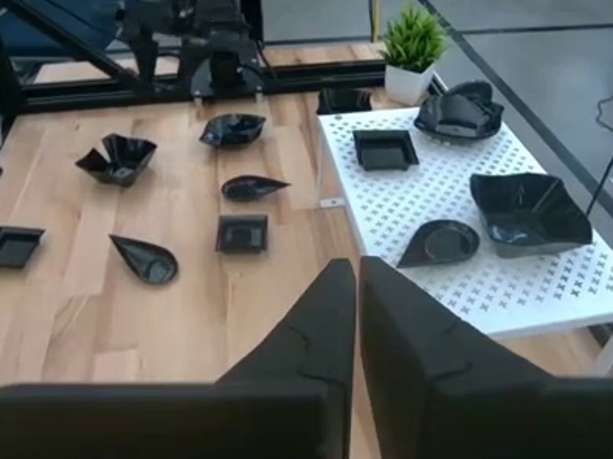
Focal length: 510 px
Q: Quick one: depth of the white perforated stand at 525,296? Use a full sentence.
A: The distance from the camera to the white perforated stand at 525,296 is 16.0 inches.
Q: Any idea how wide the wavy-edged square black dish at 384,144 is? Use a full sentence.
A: The estimated width of the wavy-edged square black dish at 384,144 is 2.5 inches.
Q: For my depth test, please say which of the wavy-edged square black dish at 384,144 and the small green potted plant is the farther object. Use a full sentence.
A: Seen from the camera, of the wavy-edged square black dish at 384,144 and the small green potted plant the further one is the small green potted plant.
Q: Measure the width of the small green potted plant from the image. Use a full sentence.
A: A grasp on the small green potted plant requires a jaw opening of about 3.6 inches.
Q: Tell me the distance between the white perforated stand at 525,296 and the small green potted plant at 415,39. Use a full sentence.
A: The white perforated stand at 525,296 and the small green potted plant at 415,39 sit about 20.5 inches from each other.
